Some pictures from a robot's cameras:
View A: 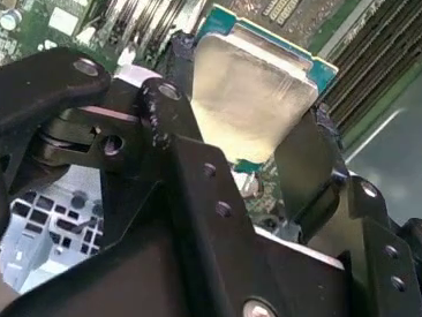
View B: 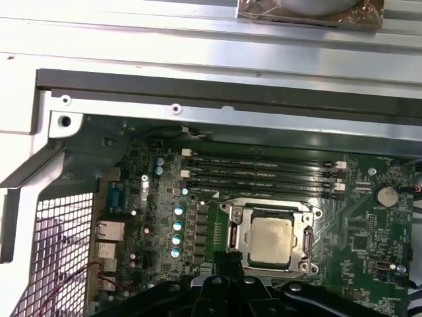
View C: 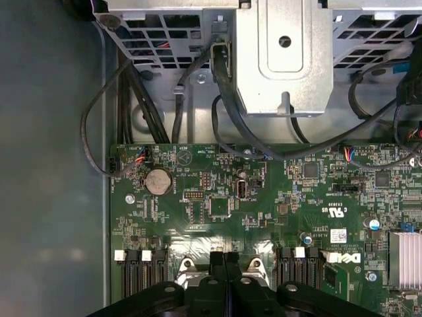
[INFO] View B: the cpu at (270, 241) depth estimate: 252 millimetres
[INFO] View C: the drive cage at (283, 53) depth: 129 millimetres
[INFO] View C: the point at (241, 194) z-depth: 200 millimetres
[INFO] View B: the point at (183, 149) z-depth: 247 millimetres
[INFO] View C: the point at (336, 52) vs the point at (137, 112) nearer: the point at (336, 52)
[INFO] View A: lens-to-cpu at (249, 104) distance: 147 millimetres
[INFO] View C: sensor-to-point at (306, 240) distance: 202 millimetres
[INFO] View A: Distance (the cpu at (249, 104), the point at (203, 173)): 66 millimetres
